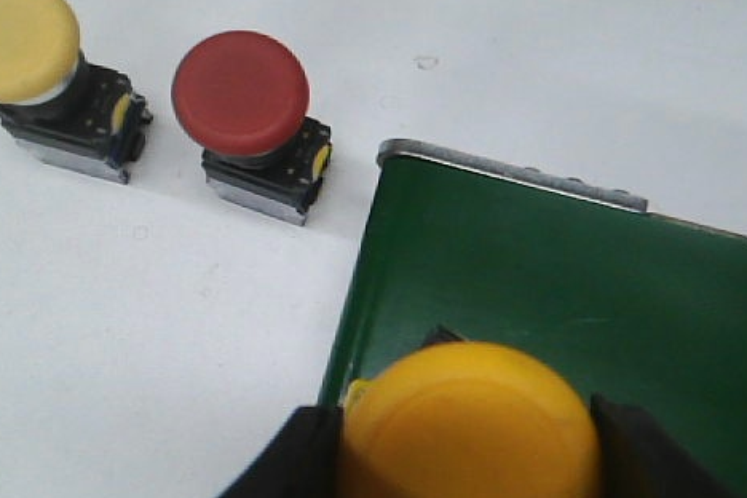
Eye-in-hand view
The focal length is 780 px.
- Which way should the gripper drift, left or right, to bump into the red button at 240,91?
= left
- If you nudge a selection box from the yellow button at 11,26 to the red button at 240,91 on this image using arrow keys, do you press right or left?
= right
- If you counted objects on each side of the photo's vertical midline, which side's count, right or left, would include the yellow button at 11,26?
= left
